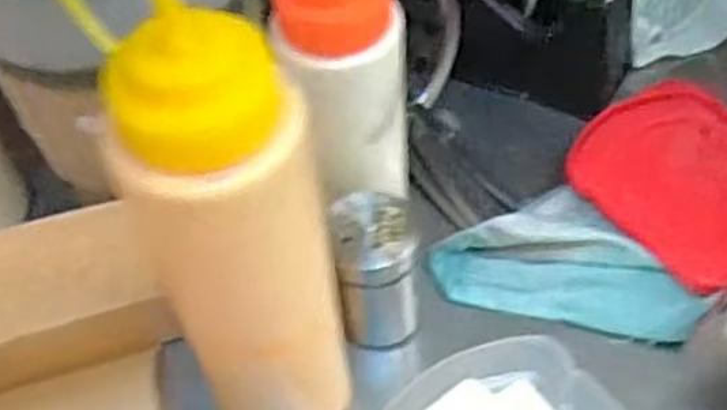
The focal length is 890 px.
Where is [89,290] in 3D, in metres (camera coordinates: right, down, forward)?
(-0.144, 0.045, 0.466)

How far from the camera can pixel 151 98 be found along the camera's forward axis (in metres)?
0.29

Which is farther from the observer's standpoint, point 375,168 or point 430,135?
point 430,135

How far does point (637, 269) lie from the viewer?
0.48 metres

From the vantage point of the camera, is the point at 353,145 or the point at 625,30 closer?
the point at 353,145

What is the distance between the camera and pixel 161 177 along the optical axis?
304 millimetres

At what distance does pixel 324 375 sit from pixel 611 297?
0.17 meters

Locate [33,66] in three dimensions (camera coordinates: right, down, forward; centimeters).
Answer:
(-16.6, -6.9, 45.7)

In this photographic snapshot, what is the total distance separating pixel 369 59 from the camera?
0.42 m

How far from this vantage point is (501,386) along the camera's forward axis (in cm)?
42.7

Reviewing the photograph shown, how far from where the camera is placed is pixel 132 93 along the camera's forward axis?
0.940 feet

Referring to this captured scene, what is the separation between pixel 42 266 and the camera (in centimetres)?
47.1

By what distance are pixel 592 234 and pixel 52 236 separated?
293 millimetres

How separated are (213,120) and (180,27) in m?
0.03

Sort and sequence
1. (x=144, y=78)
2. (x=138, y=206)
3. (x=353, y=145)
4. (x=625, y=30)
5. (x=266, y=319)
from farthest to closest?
(x=625, y=30), (x=353, y=145), (x=266, y=319), (x=138, y=206), (x=144, y=78)

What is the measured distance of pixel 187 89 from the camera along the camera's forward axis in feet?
0.95

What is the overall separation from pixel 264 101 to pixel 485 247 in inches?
8.68

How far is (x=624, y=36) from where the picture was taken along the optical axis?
568 millimetres

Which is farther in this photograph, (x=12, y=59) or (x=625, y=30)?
(x=625, y=30)

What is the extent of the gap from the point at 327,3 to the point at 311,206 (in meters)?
0.10

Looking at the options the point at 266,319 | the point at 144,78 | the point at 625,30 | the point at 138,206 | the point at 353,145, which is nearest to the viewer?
the point at 144,78

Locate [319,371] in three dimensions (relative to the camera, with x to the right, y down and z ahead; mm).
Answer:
(-21, 81, 427)

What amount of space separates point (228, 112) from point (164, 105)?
21 millimetres
